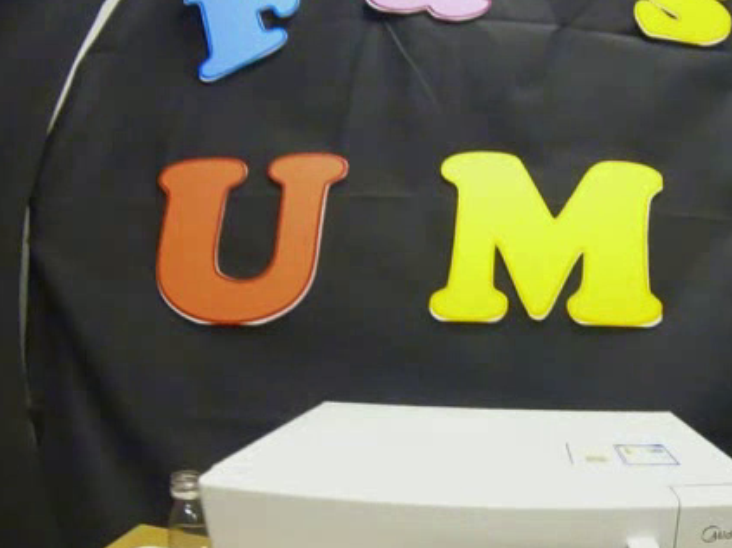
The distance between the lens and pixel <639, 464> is 349 millimeters.
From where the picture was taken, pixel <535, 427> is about 489 millimeters away.
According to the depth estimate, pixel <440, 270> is 773 millimeters from the camera.
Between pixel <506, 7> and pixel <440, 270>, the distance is 532 millimeters.
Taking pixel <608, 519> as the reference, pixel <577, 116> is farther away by 510 millimeters.
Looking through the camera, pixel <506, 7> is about 838 millimeters away.
